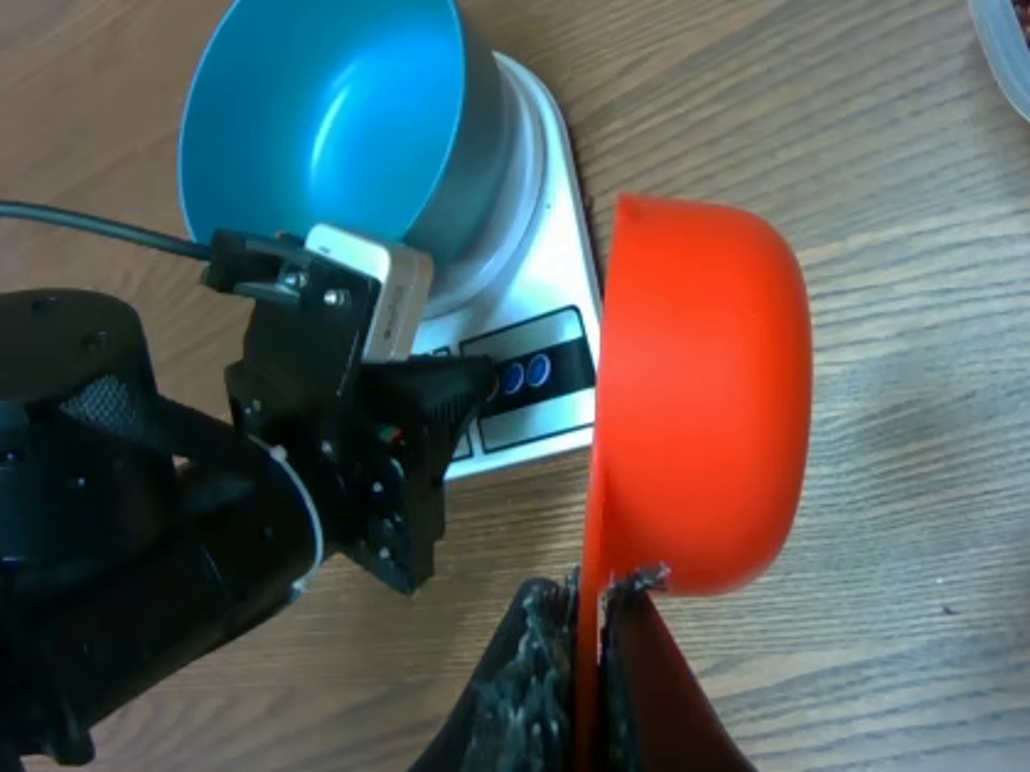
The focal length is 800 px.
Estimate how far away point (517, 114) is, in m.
0.372
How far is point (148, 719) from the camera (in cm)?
47.9
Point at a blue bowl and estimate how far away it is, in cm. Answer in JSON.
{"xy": [345, 111], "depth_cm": 41.4}
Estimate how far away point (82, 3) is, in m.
0.624
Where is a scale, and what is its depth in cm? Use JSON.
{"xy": [515, 311], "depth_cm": 37.8}
